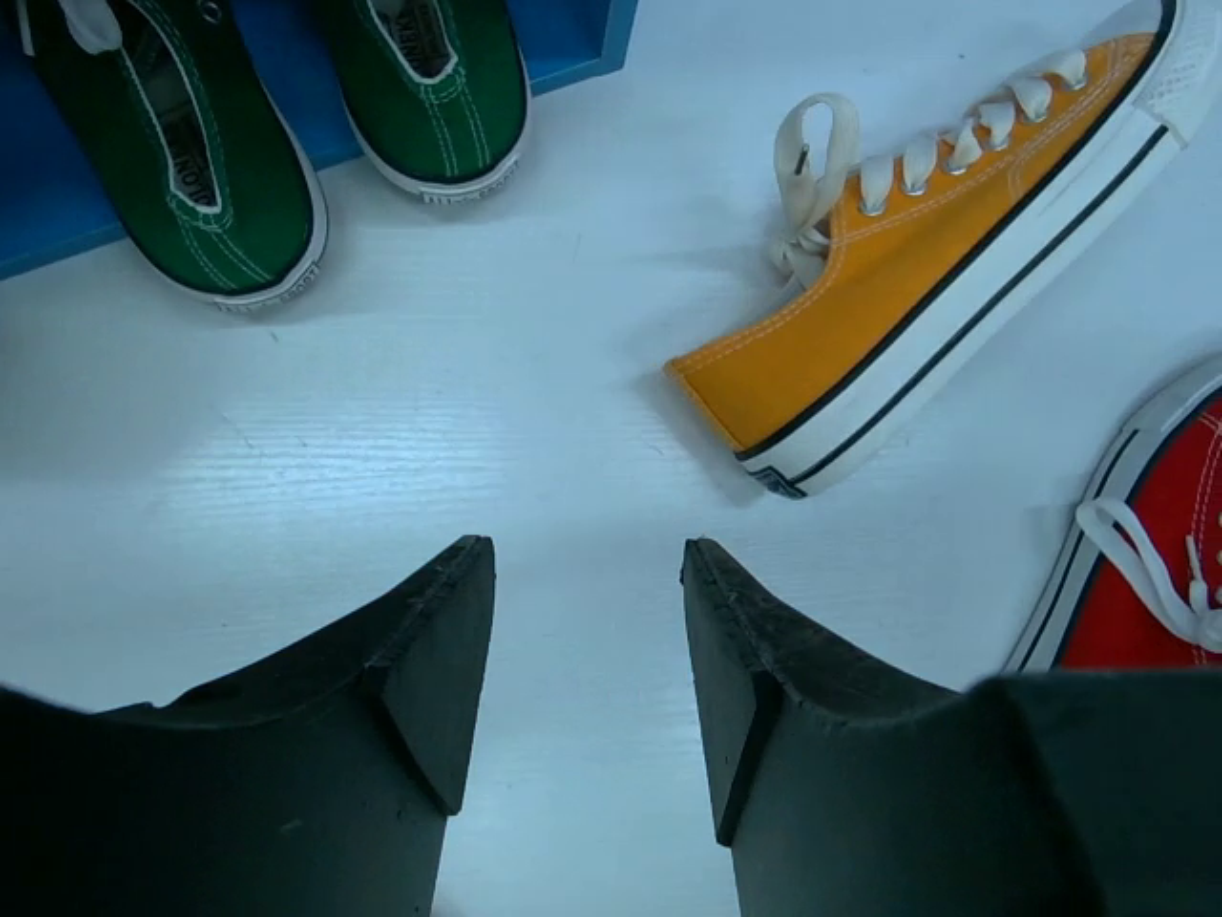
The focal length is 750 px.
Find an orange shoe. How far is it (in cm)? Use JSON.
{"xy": [919, 249], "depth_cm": 26.0}
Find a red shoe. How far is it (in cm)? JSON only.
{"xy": [1131, 600], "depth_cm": 29.2}
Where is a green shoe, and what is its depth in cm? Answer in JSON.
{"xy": [210, 182], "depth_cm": 21.8}
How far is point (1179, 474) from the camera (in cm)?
30.4
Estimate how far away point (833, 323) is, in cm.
26.1
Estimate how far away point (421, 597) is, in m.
0.11
